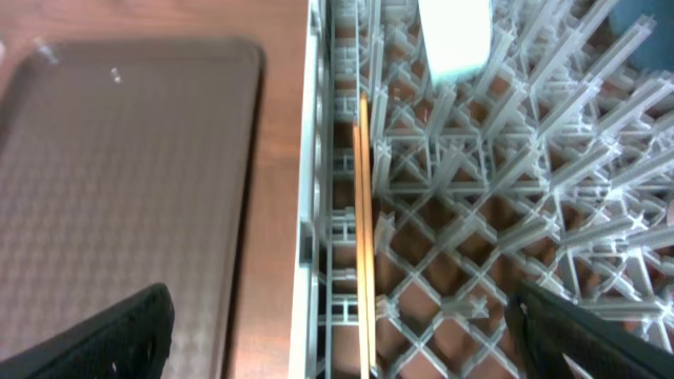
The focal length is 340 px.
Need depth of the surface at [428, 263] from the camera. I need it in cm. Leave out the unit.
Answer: 29.6
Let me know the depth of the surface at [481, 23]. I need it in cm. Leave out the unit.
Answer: 26.4
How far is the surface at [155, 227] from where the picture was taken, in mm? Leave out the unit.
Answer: 335
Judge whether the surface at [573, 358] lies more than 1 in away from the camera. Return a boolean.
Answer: True
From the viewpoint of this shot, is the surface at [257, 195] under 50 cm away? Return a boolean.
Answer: True
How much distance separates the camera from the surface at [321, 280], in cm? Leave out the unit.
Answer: 26.8
